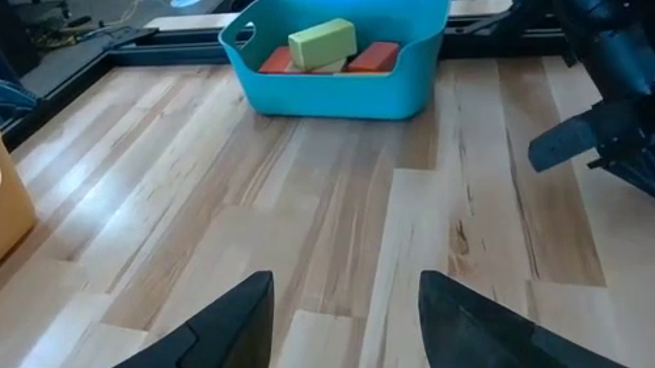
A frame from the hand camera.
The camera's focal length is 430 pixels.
Looking through the camera, the teal tray is about 43.2 cm away.
The real-world width of the light green bar block at (322, 45) is close to 3.8 cm.
The physical length of the light green bar block at (322, 45) comes to roughly 6.4 cm.
Looking through the camera, the red block at (377, 58) is about 41.6 cm away.
